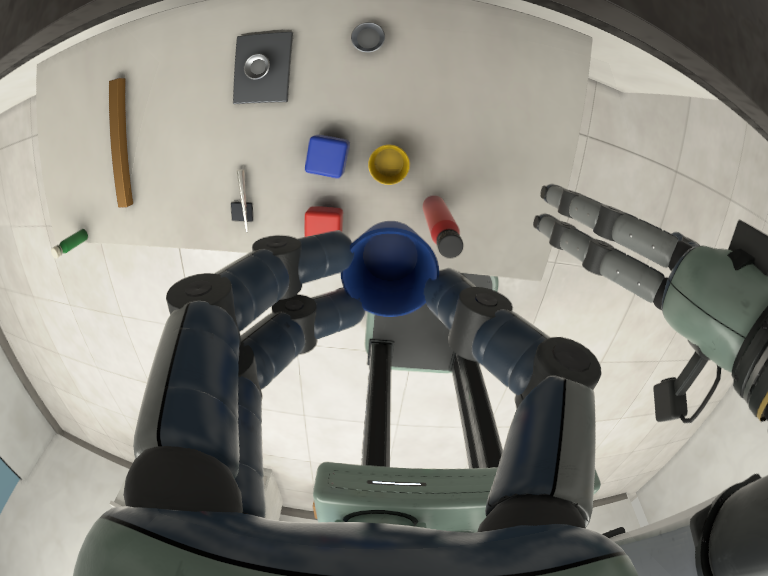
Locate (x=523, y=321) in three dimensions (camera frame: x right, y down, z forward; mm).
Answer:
(42, 10, 94)

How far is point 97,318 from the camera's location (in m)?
1.667

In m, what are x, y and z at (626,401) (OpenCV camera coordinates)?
(1.812, 0.848, 1.928)

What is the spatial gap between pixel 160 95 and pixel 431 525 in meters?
0.901

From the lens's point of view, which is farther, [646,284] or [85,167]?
[85,167]

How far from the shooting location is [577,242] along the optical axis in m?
0.184

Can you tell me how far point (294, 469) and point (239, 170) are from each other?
2.574 meters

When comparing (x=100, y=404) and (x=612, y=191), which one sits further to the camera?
(x=100, y=404)

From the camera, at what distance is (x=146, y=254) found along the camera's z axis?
56.36 inches

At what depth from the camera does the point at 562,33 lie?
0.316m

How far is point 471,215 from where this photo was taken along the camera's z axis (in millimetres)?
458

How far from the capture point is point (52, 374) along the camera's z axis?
6.831 feet

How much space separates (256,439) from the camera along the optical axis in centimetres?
7.0

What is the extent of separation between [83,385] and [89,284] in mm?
1383

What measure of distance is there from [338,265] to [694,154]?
6.492 feet

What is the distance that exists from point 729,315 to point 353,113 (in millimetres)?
432

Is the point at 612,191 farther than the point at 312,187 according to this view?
Yes

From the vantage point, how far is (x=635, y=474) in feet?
8.648

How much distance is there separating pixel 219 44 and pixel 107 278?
1.867m

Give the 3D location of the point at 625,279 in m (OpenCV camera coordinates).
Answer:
(0.139, -0.005, 0.157)

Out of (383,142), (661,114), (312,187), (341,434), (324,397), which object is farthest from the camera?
(341,434)

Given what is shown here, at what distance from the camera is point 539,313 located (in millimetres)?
1549

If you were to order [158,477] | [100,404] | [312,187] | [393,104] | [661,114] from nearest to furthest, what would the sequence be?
[158,477], [393,104], [312,187], [661,114], [100,404]
